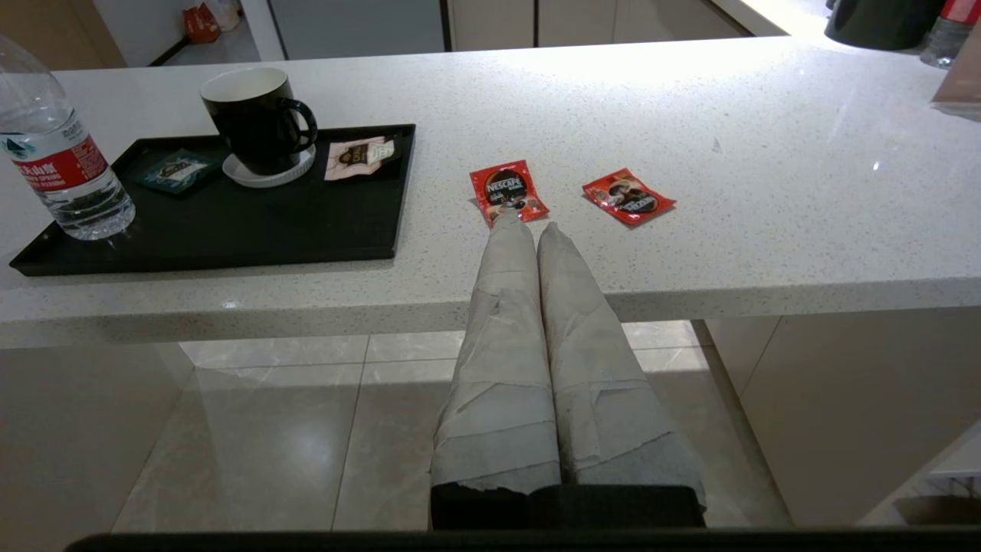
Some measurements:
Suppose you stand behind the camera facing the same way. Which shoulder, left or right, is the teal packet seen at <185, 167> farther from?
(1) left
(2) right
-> 2
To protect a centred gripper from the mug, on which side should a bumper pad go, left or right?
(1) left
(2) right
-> 1
